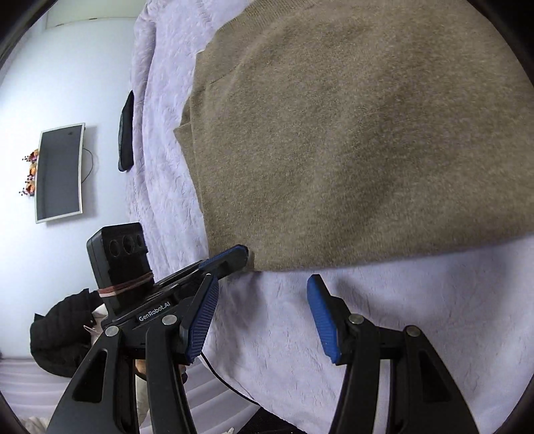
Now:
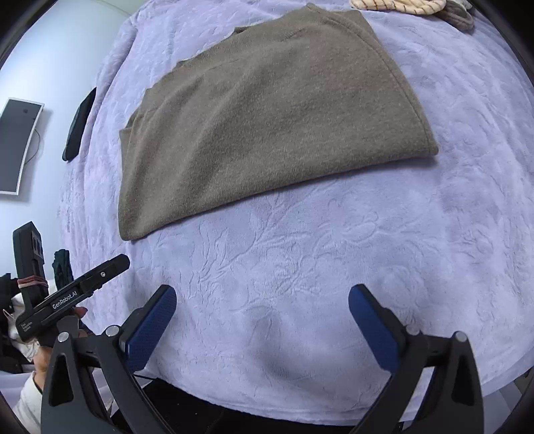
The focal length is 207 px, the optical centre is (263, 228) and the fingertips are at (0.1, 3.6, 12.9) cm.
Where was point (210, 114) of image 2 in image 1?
[347, 74]
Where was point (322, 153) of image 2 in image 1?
out of view
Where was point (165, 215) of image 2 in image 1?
[288, 257]
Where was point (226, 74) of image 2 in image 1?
[341, 9]
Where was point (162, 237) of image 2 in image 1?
[282, 289]
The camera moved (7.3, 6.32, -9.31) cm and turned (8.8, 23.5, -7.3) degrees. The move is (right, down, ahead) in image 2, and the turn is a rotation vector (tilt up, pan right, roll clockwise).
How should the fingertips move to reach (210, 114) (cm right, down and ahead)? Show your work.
In image 1: (347, 74)
Lens distortion: too large to triangulate
Estimated depth ≈ 19.0 cm
Right of the camera ≈ -5.6 cm
Down from the camera ≈ -12.1 cm
Offset = (right, down, depth) − fingertips = (-5.6, -12.1, 19.0) − (0.1, 3.6, 12.9) = (-5.7, -15.7, 6.1) cm
Between the fingers? no
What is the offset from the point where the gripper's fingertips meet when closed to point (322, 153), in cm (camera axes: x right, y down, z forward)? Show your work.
In image 1: out of view, so can't triangulate
Estimated depth ≈ 14.8 cm
Right of the camera ≈ 4.6 cm
Down from the camera ≈ -5.8 cm
Offset = (right, down, depth) − fingertips = (4.6, -5.8, 14.8) − (0.1, 3.6, 12.9) = (4.5, -9.4, 1.9) cm
Between the fingers? no
